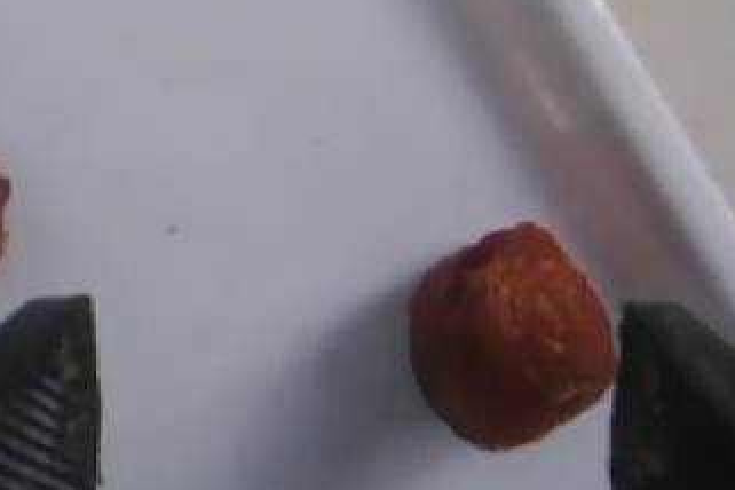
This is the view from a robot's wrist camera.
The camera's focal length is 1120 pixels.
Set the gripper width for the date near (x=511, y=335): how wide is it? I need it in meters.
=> Somewhere near 0.024 m.
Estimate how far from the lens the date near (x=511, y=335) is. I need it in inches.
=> 5.1 in or so.
